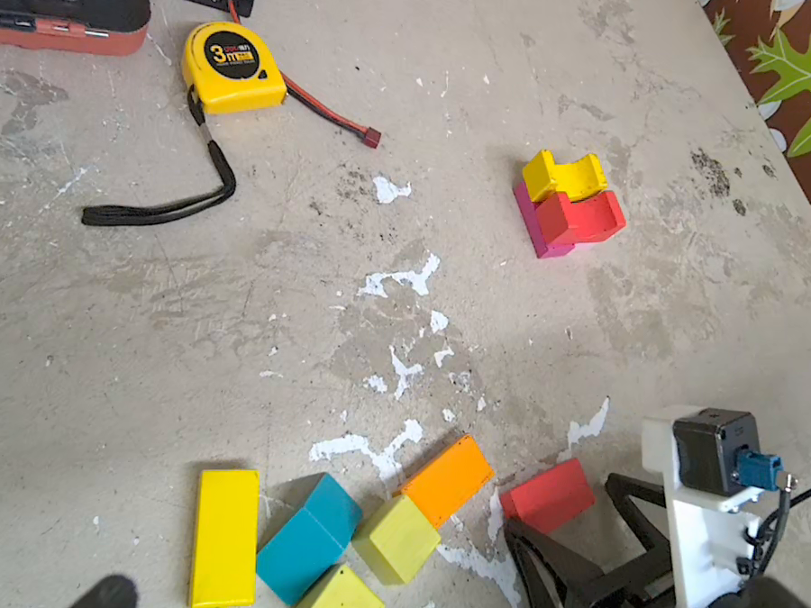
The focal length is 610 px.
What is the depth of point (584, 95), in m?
0.595
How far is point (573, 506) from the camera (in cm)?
39.3
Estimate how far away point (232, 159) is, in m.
0.392
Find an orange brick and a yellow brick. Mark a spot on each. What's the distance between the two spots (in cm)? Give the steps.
Orange brick: pixel (456, 471), depth ≈ 35.8 cm
Yellow brick: pixel (396, 539), depth ≈ 31.1 cm
Difference in the image plane ≈ 3.7 cm
Depth difference = 35.8 - 31.1 = 4.7 cm
Total distance = sqrt(difference in the image plane^2 + depth difference^2) = sqrt(3.7^2 + 4.7^2) = 6.0 cm
